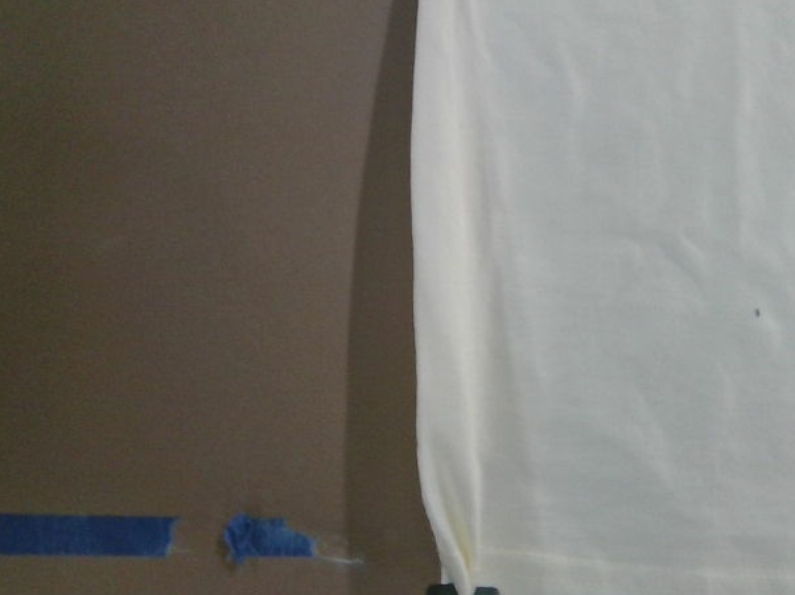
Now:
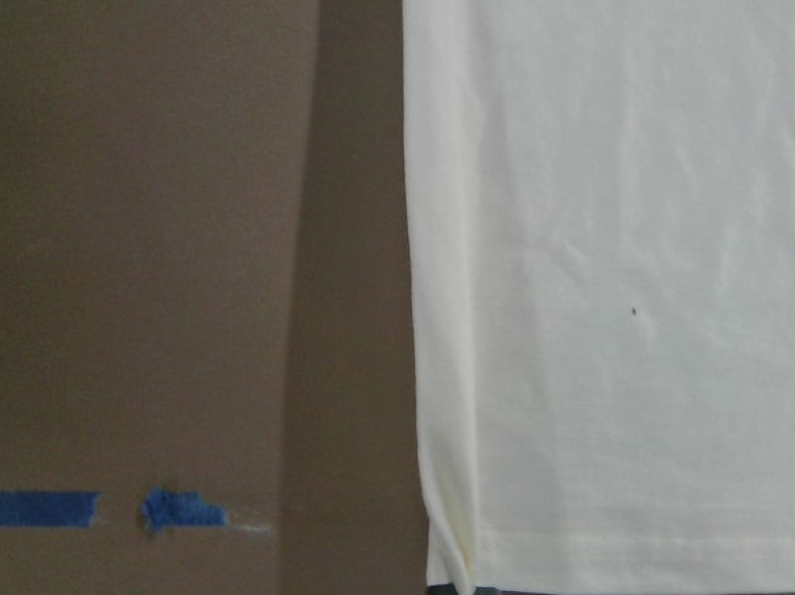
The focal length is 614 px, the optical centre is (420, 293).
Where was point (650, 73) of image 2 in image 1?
[765, 47]
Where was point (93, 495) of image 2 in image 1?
[169, 520]
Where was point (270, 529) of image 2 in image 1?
[363, 562]
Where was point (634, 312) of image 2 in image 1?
[758, 314]
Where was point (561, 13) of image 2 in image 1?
out of view
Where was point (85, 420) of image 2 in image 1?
[160, 436]
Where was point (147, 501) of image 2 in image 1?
[229, 528]
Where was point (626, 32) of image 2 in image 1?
[738, 2]
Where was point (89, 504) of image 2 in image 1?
[165, 531]
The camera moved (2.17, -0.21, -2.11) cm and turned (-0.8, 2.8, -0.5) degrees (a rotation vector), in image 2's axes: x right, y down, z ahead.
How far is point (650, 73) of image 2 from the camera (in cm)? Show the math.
Same point in image 1: (765, 47)
Lens distortion: small
Corrected for the turn = (765, 47) rotated by (0.8, -2.8, 0.5) degrees = (730, 46)
Disparity in x = 730 - 650 = 80 px
Pixels from centre = 730 - 420 = 310 px
Depth = (focal length * move right - pixels from centre * move ahead) / disparity = (614 * 2.17 - 310 * (-2.11)) / 80 = (1332.38 - (-654.1)) / 80 = 1986.48 / 80 = 24.8 cm
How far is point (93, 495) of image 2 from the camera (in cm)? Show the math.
Same point in image 1: (169, 520)
Lens distortion: small
Corrected for the turn = (169, 520) rotated by (0.8, -2.8, 0.5) degrees = (133, 513)
Disparity in x = 133 - 93 = 40 px
Pixels from centre = 133 - 420 = -287 px
Depth = (focal length * move right - pixels from centre * move ahead) / disparity = (614 * 2.17 - (-287) * (-2.11)) / 40 = (1332.38 - 605.57) / 40 = 726.81 / 40 = 18.2 cm
